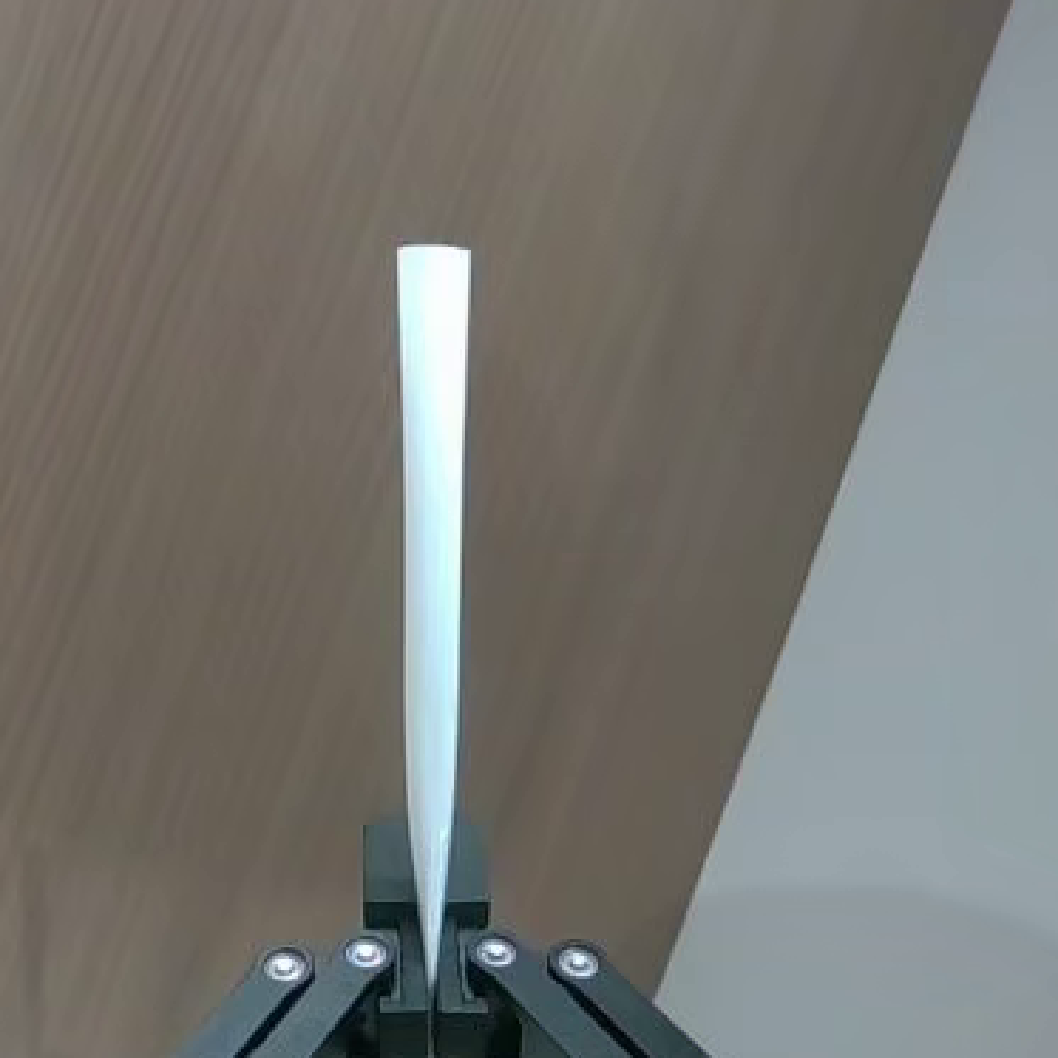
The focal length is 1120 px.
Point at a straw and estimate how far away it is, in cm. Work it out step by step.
Location: (438, 571)
Edges: (433, 245), (433, 979)
Apparent size = 979 - 245 = 734 px
Real size ≈ 10.1 cm
Distance = focal length · real size / apparent size = 1120 · 10.1 / 734 = 15.4 cm
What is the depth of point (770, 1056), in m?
0.699
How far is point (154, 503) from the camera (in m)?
0.354
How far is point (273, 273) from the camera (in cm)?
36.2
